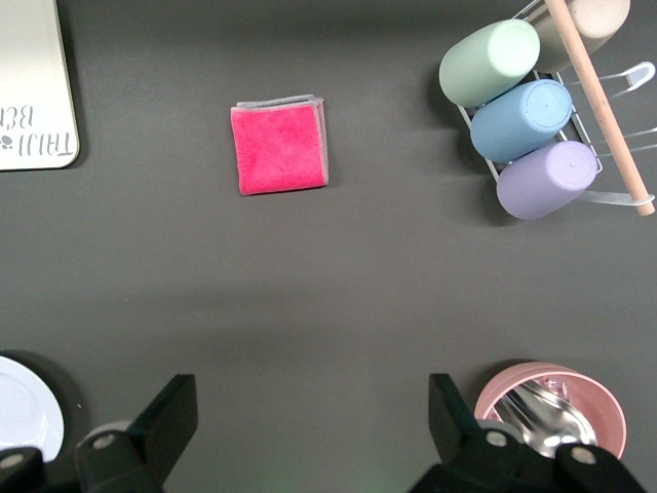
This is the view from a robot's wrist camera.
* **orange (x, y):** not in this picture
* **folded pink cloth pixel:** <279, 147>
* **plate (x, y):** <26, 406>
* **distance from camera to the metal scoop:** 56.7 centimetres
